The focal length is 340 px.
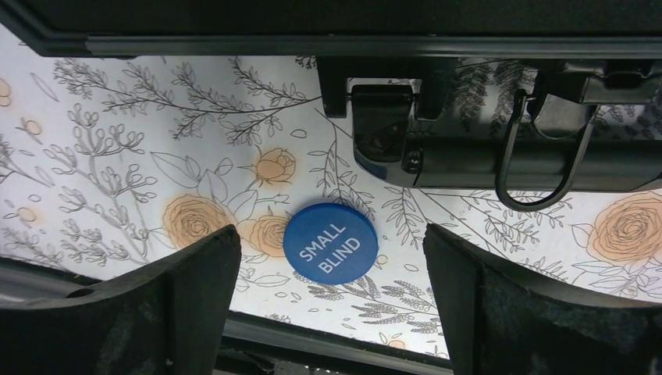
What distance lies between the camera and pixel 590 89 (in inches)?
3.36

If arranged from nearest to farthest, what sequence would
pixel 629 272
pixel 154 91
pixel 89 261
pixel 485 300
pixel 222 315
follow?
pixel 485 300 → pixel 222 315 → pixel 154 91 → pixel 629 272 → pixel 89 261

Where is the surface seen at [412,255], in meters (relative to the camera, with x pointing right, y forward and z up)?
(0.041, 0.175, -0.033)

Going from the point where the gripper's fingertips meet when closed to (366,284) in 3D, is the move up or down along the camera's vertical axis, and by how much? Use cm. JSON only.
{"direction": "down", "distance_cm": 3.3}

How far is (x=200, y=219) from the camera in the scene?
0.17 metres

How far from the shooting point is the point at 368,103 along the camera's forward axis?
99 millimetres

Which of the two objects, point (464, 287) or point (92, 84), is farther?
point (92, 84)

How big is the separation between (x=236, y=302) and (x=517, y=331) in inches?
6.43

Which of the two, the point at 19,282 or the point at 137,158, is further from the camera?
the point at 19,282

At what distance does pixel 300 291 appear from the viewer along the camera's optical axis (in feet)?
0.63

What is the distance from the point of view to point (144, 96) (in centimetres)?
14.8

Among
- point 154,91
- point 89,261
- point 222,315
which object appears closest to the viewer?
point 222,315

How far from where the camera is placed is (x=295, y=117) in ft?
0.48

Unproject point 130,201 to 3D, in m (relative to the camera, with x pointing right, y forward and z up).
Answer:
(-0.105, 0.173, -0.005)

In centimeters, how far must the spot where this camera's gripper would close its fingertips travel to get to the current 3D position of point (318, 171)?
3.0

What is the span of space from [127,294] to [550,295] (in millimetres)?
91

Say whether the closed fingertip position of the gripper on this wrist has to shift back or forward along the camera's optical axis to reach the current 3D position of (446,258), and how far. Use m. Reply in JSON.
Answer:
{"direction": "back", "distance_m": 0.029}

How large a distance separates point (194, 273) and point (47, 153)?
126mm

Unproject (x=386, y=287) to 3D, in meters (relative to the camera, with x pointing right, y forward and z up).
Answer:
(0.029, 0.187, -0.053)

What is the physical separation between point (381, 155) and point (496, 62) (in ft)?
0.20

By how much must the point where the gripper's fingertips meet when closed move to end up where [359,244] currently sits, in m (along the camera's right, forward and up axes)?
(0.014, 0.021, -0.009)

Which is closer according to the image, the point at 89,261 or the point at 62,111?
the point at 62,111

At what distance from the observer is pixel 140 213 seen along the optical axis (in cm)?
17.6

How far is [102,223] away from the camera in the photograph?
0.18m

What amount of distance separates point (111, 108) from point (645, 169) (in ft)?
0.72

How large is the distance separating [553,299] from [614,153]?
0.296ft

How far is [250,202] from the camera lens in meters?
0.17
